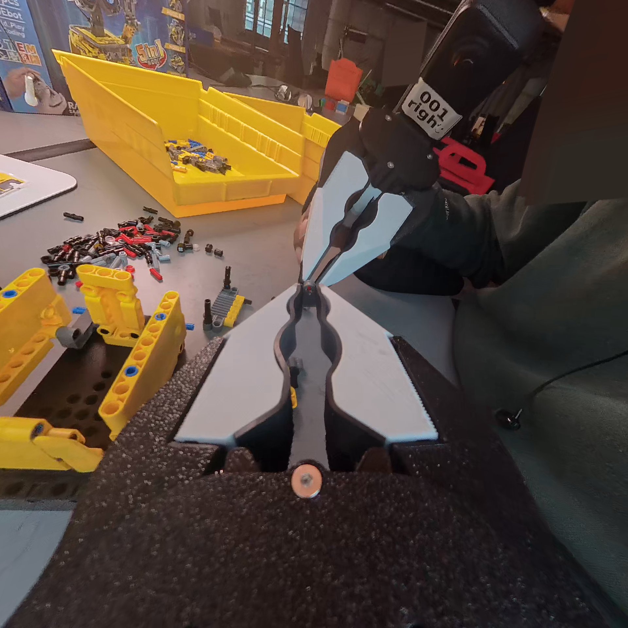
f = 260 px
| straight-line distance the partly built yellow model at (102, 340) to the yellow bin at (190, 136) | 52.6cm. |
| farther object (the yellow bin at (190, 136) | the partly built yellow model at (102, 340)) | The yellow bin. |
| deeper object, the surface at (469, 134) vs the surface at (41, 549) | The surface at (469, 134). |
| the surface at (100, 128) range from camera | 36.4cm. |
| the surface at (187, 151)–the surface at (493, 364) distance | 56.4cm. |
